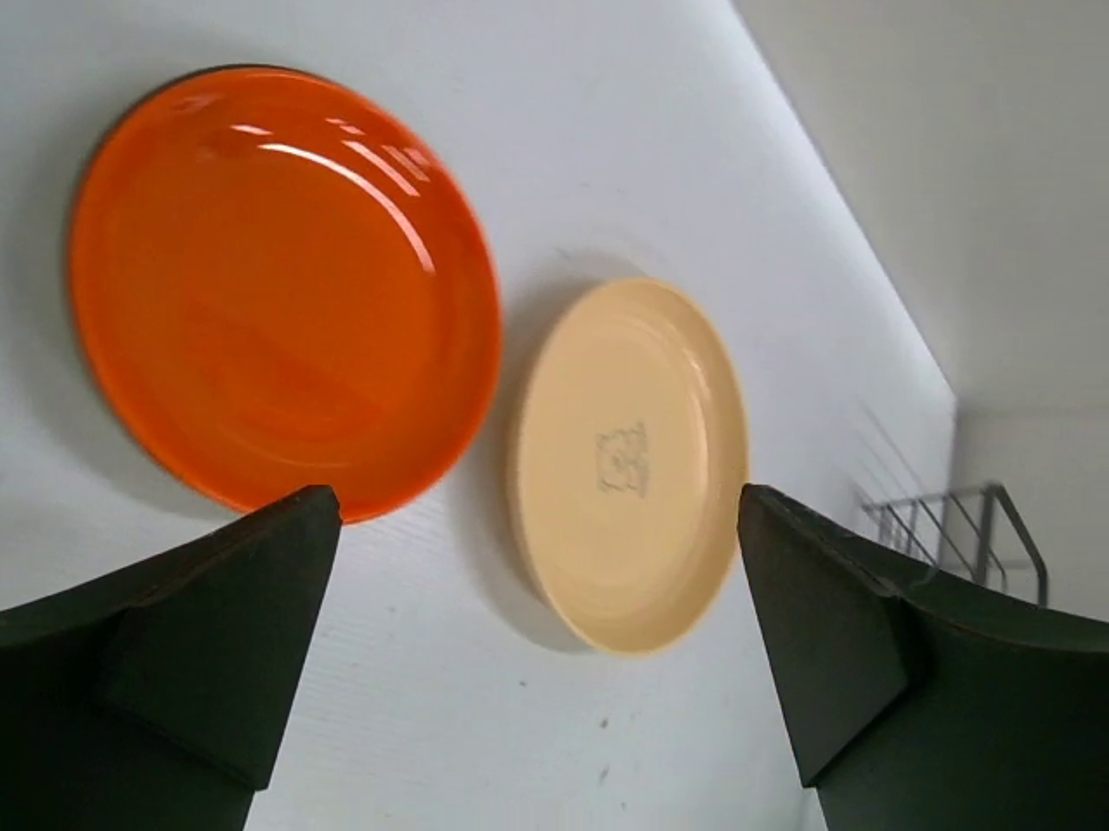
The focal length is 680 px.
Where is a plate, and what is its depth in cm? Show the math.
Location: (283, 284)
Edge pixels: (70, 268), (499, 315)
Apparent size = sqrt((499 - 70)**2 + (315 - 268)**2) = 432 px
Physical size ~ 14.5 cm
Distance from the camera = focal length * physical size / apparent size = 680 * 14.5 / 432 = 22.8 cm
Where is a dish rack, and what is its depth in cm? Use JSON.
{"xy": [945, 528], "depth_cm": 82.6}
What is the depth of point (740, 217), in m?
0.484
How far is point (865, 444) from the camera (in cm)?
64.6
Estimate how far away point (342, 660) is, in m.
0.258
